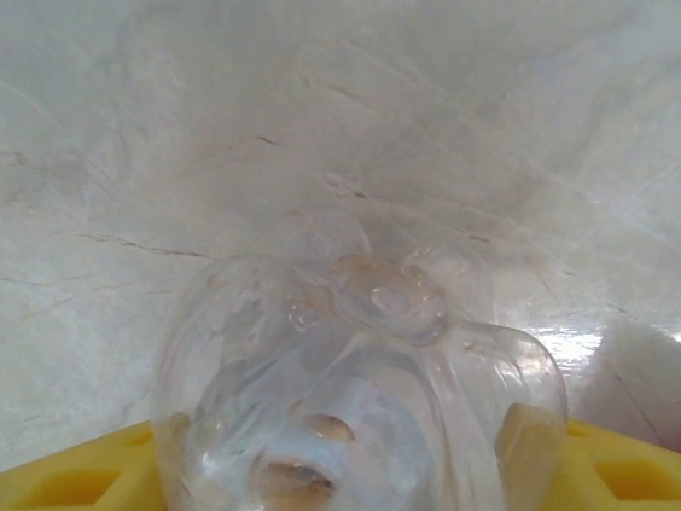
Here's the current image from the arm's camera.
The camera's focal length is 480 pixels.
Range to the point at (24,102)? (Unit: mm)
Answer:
It's 131 millimetres away.
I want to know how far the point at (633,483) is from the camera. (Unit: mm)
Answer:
Estimated at 70 millimetres.
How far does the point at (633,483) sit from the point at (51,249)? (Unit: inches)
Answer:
About 6.2 inches.
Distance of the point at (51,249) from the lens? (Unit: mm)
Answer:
Estimated at 147 millimetres.
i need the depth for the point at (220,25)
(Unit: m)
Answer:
Maybe 0.113 metres.
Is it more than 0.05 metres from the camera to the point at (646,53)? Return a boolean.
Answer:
true
